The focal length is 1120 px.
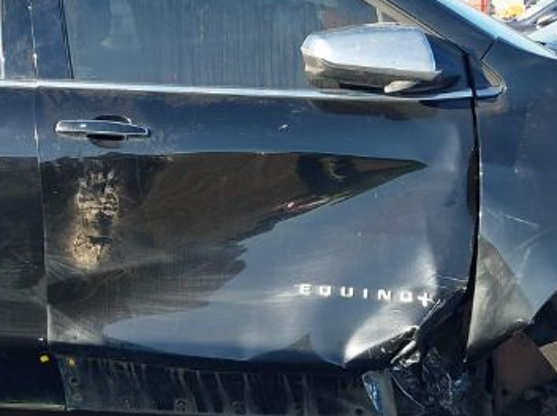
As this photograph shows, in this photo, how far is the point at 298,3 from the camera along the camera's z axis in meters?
3.52

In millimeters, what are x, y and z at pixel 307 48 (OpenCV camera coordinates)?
(84, -471, 3345)

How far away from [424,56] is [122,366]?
1.35 m

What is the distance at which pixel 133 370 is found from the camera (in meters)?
3.58

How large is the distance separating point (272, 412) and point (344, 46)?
1167 mm

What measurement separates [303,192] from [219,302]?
43 centimetres

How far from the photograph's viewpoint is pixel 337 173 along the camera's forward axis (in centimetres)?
339

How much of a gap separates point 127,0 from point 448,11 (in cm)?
101

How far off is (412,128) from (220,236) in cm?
66

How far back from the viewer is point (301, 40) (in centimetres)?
350

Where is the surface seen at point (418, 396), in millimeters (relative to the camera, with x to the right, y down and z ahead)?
(431, 584, 3539)

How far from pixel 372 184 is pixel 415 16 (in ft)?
1.79

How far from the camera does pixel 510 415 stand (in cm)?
382

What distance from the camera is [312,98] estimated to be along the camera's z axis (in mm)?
3422

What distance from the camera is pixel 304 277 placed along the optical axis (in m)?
3.42

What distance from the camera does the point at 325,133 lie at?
3395 millimetres

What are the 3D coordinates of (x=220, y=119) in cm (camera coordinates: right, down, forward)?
(-18, -27, 342)

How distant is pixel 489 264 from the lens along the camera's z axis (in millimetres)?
3362
